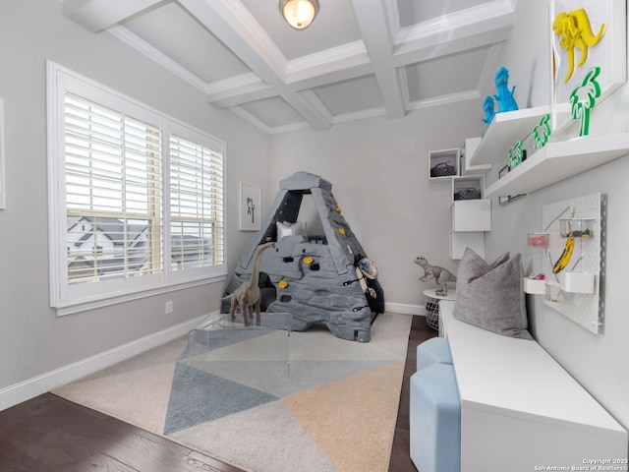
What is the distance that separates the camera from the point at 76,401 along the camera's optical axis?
162 cm

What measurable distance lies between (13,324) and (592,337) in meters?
2.78

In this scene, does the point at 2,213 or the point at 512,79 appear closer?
the point at 2,213

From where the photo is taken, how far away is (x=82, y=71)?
6.27 feet

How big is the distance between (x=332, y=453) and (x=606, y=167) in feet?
4.96

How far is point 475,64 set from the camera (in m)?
2.52

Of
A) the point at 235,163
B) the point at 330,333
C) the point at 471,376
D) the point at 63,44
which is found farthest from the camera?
the point at 235,163

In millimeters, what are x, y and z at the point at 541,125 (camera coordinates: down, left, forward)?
(-490, -1003, 1220)

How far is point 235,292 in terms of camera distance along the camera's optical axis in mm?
2660

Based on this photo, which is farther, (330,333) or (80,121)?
(330,333)

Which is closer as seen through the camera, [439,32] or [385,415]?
[385,415]

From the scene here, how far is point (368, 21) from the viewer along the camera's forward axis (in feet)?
6.11

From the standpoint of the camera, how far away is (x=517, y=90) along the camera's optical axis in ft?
5.75

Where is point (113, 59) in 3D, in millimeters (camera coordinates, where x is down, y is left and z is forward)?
(-1348, 1536, 2105)

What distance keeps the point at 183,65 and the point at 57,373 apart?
2.65 metres

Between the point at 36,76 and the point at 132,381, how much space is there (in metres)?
2.01

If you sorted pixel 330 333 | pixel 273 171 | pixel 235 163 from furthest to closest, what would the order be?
pixel 273 171, pixel 235 163, pixel 330 333

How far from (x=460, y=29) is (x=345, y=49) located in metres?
0.89

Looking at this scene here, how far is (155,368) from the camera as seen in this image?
79.9 inches

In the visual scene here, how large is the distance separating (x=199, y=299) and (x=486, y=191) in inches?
107

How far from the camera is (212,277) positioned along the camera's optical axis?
3.02 m

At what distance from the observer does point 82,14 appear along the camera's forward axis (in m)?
1.80

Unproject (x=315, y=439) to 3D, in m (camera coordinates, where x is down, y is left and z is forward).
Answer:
(0.98, -0.01, 1.33)
